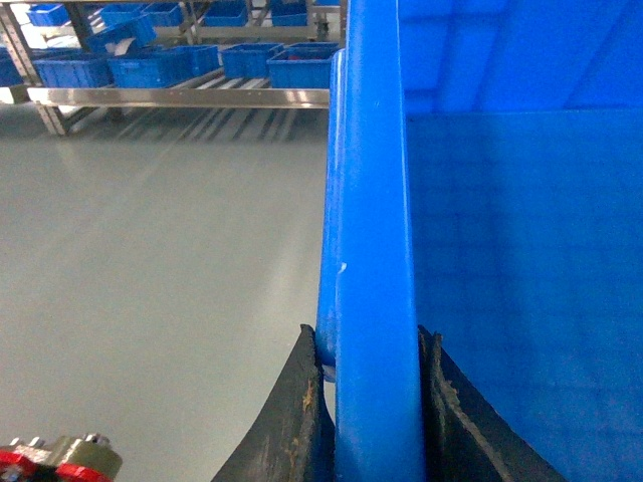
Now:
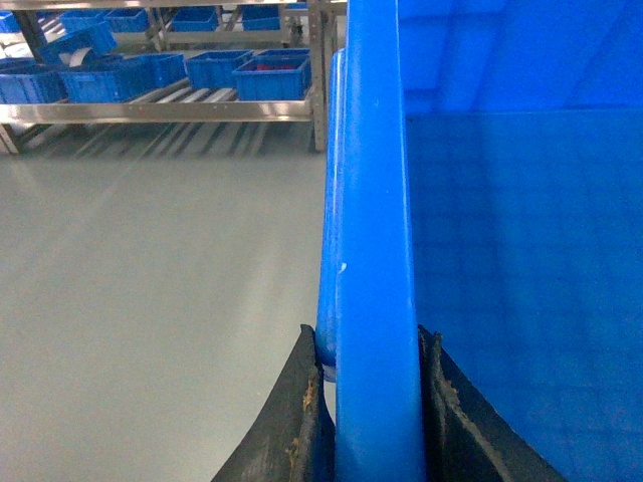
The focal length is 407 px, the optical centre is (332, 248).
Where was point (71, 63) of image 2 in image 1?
[116, 52]
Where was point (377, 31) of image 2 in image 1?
moved
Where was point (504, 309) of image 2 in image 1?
moved
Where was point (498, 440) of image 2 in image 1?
on the gripper
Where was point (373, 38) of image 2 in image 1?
moved
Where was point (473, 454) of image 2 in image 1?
on the gripper
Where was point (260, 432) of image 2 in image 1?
on the gripper
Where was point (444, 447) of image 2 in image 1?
on the gripper
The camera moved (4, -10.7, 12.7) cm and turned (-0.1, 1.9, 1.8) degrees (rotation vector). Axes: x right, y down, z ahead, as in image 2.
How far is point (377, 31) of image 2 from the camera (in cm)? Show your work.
Same point in image 1: it moved, so can't triangulate
Depth by eye ≈ 11.7 cm
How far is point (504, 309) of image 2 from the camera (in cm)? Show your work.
Same point in image 1: it moved, so can't triangulate
Depth by eye ≈ 23.7 cm
